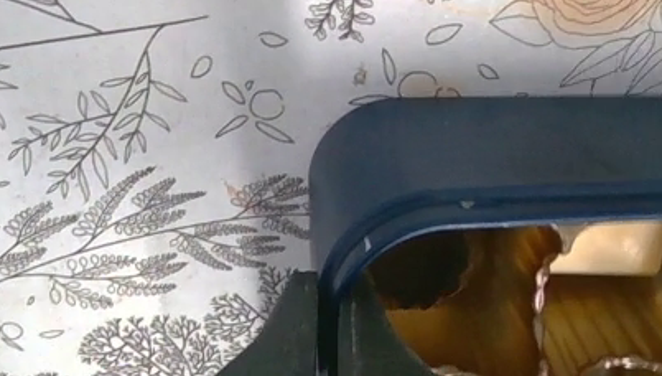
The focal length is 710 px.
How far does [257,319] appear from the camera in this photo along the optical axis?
199 millimetres

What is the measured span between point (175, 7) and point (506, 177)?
0.275 feet

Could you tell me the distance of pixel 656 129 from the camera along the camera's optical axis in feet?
0.496

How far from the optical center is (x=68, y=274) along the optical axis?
0.189m

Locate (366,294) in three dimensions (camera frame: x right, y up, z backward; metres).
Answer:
(0.006, -0.018, -0.121)

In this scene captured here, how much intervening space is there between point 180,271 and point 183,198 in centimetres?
2.2

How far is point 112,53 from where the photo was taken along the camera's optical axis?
0.537ft

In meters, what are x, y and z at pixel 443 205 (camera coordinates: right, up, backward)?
(0.019, -0.003, -0.119)

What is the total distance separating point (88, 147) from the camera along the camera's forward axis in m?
0.173

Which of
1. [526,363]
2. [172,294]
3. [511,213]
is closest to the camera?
[511,213]

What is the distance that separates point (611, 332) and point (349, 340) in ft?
0.291

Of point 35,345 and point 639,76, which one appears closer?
point 639,76

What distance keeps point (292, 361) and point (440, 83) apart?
9.7 centimetres

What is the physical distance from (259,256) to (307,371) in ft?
0.328

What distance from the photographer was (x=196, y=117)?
0.172m

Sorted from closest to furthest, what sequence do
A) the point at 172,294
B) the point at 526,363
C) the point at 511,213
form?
the point at 511,213 → the point at 526,363 → the point at 172,294

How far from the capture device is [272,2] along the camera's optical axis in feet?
0.527

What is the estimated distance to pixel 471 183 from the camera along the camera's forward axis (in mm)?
123

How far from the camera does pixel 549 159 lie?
0.441 feet

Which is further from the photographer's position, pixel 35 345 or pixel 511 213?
pixel 35 345

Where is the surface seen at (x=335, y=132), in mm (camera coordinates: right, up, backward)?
(1, 13, -170)

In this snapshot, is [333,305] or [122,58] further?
[122,58]

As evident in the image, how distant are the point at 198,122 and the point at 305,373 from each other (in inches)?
3.75
